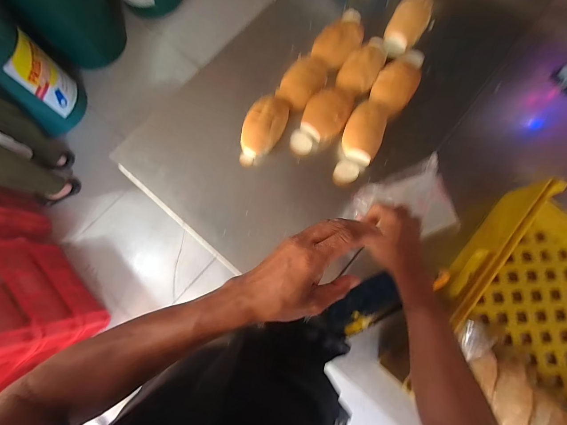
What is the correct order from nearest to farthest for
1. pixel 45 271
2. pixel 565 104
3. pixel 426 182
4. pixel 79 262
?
pixel 426 182
pixel 565 104
pixel 45 271
pixel 79 262

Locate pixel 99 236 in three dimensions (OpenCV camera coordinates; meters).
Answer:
(-0.933, 0.123, 1.348)

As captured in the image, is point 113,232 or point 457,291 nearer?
point 457,291

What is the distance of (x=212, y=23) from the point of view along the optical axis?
5.431 ft

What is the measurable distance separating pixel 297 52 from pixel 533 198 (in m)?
0.63

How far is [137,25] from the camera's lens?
158.3cm

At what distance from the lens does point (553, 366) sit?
0.53 meters

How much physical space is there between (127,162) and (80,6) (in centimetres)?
136.7

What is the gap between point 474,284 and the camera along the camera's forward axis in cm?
48.4

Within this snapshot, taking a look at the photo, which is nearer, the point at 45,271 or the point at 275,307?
the point at 275,307

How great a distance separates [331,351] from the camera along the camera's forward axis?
1.669ft

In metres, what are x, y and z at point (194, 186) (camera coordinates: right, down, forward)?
(-0.212, -0.063, 0.635)

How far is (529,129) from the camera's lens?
1003 mm

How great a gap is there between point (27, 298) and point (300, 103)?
124.4cm

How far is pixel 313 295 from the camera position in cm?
26.6

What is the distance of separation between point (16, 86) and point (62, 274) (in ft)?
2.71

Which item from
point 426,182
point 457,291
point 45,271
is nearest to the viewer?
point 457,291

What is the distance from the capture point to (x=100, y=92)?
146.5 cm

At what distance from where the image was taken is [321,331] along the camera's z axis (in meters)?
0.52

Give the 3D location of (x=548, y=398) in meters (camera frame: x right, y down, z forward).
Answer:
(0.453, 0.319, 0.454)

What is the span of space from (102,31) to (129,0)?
23.1 centimetres

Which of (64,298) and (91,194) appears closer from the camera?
(64,298)

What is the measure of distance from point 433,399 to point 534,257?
475mm
